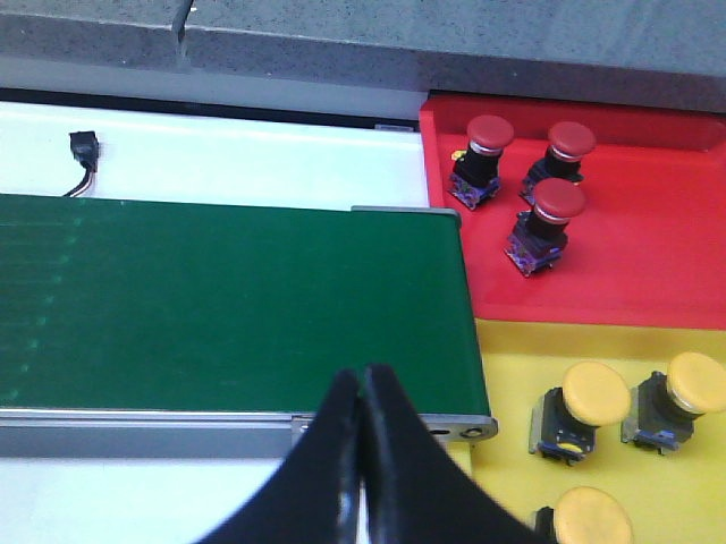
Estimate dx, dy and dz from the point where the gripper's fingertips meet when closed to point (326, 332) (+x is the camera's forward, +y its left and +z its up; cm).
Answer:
(21.5, 2.3, -1.2)

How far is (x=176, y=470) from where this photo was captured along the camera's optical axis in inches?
13.48

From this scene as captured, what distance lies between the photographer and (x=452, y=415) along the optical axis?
1.001 feet

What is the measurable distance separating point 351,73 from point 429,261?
215mm

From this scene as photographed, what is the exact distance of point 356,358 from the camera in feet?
1.060

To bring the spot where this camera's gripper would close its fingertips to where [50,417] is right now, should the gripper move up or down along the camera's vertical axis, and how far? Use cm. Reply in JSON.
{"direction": "down", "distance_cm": 5.0}

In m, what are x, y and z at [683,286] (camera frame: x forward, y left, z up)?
(0.460, -0.264, -0.022)

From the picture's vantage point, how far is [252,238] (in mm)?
369

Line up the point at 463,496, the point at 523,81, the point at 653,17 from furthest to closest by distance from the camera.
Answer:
1. the point at 653,17
2. the point at 523,81
3. the point at 463,496

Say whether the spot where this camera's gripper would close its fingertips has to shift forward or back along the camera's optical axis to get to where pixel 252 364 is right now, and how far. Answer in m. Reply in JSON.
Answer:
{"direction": "forward", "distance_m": 0.198}

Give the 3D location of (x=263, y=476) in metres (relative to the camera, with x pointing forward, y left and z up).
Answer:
(0.345, 0.059, -0.134)

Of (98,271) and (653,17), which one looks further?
(653,17)

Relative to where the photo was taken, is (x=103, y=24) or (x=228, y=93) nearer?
(x=103, y=24)

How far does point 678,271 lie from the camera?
0.469 m

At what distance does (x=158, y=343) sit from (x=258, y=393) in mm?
65

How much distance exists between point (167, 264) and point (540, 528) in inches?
10.41

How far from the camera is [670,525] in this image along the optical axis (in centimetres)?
34.3

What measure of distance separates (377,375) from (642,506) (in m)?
0.325

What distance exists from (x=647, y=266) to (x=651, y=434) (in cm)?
16.4

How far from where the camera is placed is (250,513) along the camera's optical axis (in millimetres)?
66

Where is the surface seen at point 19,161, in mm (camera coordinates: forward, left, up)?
(488, 294, 84)

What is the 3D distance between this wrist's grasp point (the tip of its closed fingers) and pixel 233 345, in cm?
21.9

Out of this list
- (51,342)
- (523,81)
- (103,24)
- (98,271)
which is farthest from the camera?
(523,81)

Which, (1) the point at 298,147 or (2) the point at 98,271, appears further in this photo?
(1) the point at 298,147

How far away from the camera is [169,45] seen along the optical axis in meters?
0.472

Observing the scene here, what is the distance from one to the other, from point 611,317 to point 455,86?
243mm

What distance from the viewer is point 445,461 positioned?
0.078 m
